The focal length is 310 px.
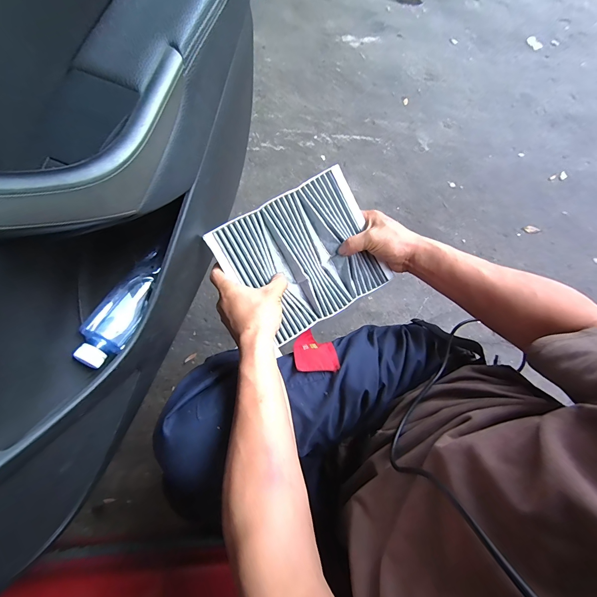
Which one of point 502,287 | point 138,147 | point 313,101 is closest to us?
point 138,147

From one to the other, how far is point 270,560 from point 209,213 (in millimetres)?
430

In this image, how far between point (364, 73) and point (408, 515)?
1.735 metres

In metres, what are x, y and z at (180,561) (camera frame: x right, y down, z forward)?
(-0.190, 0.424, 0.497)

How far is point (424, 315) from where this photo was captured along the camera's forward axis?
38.63 inches

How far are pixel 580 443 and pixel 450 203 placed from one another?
1.140m

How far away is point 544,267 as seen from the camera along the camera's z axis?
108.6 cm

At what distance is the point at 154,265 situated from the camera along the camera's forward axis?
0.432 m

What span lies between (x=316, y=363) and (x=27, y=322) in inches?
13.11

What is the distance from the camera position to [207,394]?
0.413 m

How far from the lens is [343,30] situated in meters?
1.598

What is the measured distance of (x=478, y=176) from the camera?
122.3 cm

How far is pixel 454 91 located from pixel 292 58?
2.572ft

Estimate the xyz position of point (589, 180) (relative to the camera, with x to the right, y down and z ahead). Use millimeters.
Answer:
(1204, -490, 1274)

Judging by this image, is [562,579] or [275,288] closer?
[562,579]

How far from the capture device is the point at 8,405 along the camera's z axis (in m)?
0.291

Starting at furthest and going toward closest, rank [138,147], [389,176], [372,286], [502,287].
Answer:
[389,176] → [372,286] → [502,287] → [138,147]

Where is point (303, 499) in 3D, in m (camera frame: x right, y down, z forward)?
(0.005, 0.204, 0.313)

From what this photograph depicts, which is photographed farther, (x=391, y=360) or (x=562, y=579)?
(x=391, y=360)

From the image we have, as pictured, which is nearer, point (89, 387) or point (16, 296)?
point (16, 296)

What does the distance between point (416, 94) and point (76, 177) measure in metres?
1.601

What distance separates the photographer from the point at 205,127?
1.235 feet

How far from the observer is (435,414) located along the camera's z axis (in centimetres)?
37.7
